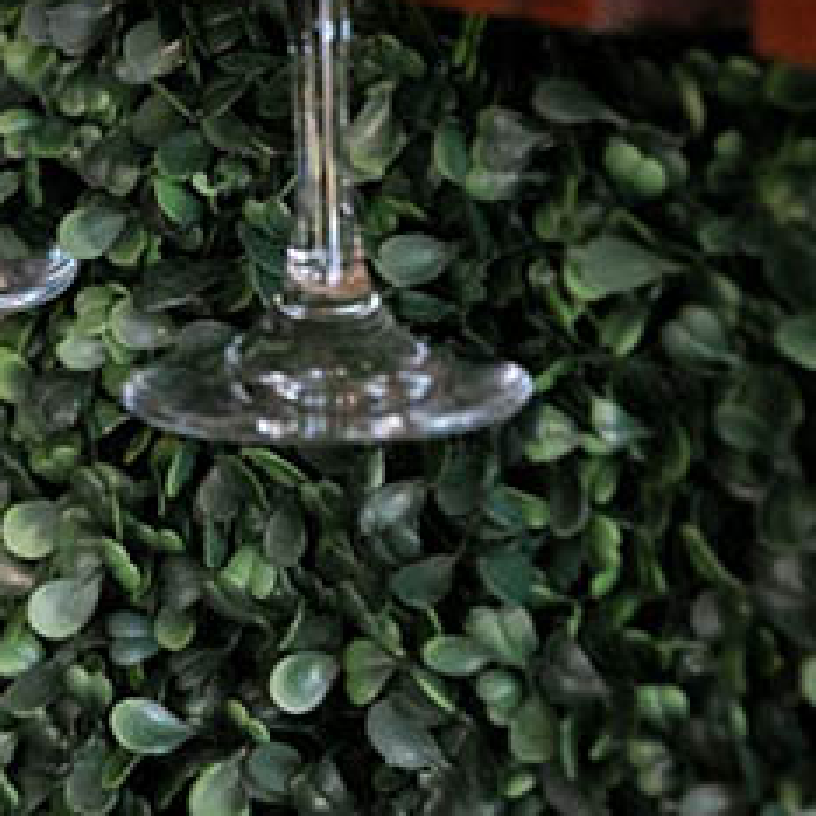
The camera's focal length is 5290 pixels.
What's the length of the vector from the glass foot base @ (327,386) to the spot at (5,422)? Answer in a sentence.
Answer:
I'd say 12.6 cm.
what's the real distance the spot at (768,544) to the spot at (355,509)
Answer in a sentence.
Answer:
I get 7.9 cm.
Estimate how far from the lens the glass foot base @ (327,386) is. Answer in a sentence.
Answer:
It's about 80.4 cm away.
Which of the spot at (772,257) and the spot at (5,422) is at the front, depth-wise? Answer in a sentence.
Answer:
The spot at (772,257) is in front.
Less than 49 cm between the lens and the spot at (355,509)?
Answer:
no
